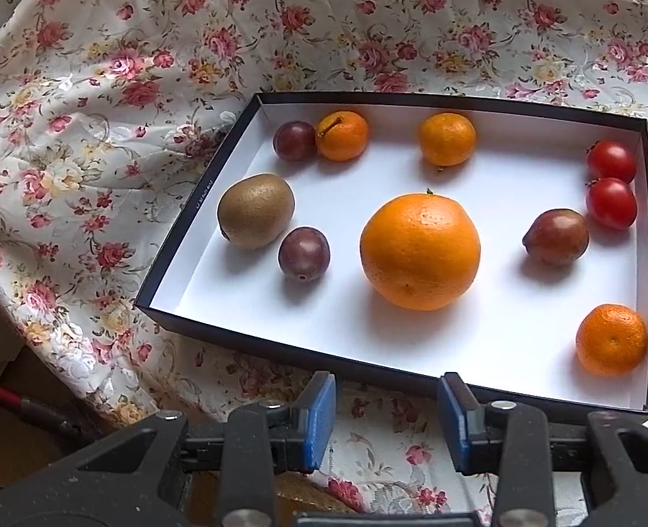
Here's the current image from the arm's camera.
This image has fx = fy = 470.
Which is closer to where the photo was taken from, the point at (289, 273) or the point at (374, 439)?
the point at (374, 439)
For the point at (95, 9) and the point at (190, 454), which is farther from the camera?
the point at (95, 9)
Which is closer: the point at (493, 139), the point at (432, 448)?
the point at (432, 448)
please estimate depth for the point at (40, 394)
85.7 cm
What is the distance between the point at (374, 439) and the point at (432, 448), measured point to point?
3.4 cm
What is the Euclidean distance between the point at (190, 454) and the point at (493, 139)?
31.8 cm
